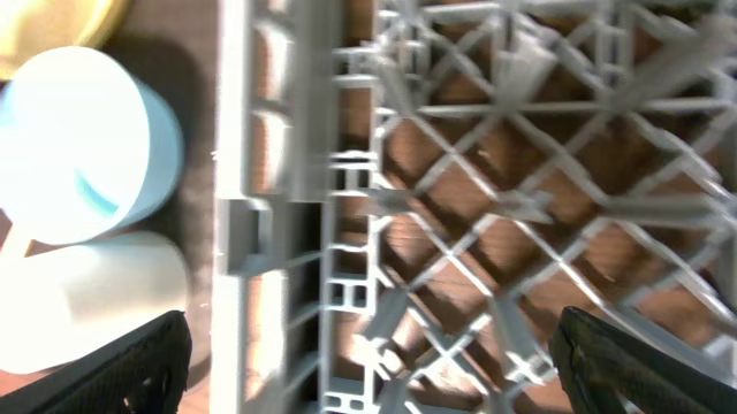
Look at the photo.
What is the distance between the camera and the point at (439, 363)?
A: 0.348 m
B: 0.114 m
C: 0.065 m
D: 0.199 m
D
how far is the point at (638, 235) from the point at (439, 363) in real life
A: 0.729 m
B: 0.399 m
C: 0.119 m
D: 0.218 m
C
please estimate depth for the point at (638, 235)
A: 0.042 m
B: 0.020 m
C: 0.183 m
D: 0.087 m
C
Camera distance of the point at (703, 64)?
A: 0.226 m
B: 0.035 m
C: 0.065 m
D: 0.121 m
D
